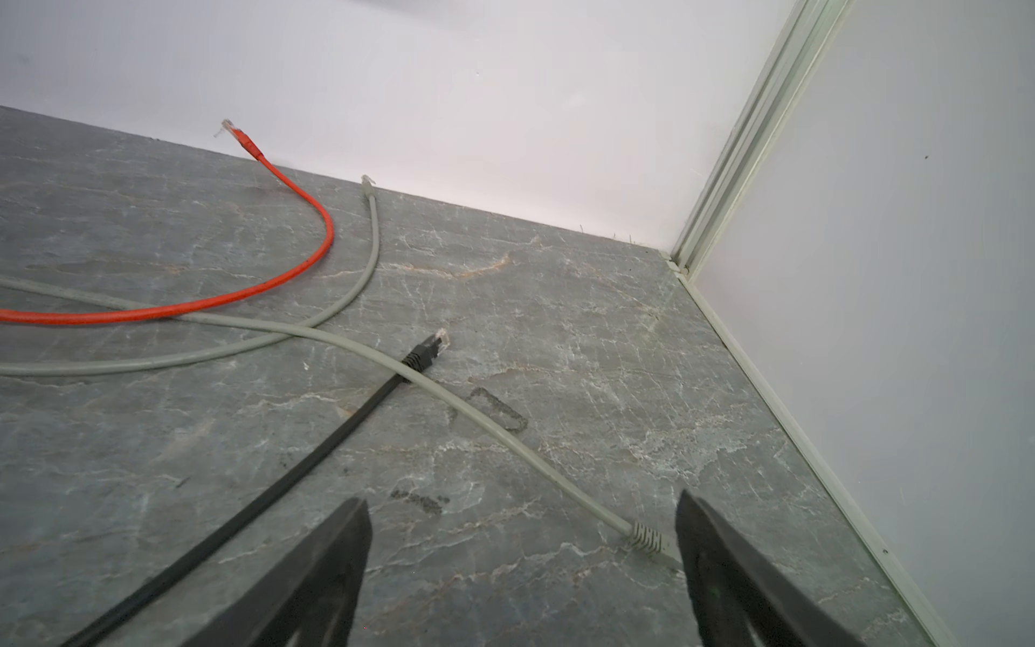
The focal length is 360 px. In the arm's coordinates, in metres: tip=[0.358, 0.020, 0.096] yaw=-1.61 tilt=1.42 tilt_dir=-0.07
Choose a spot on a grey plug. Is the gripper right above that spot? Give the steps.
Grey plug: pixel (650, 541)
Where the gripper would land: (473, 635)
Offset right in the picture ≈ 0.083 m
Offset up in the picture ≈ 0.035 m
Picture right, in the arm's axes = (cos(yaw), sin(yaw)) = (cos(-1.61), sin(-1.61)) = (-0.039, -0.999)
Picture up, in the arm's axes = (-sin(yaw), cos(yaw)) = (0.999, -0.039)
Move = offset right * picture right + offset up * picture up = 0.083 * (-0.039, -0.999) + 0.035 * (0.999, -0.039) = (0.032, -0.084) m
Target = tip + move = (0.358, 0.020) + (0.032, -0.084) = (0.390, -0.064) m
Distance to move = sqrt(0.032^2 + (-0.084)^2) = 0.090 m
Lined up (within 0.02 m)? 0.090 >= 0.02, so no
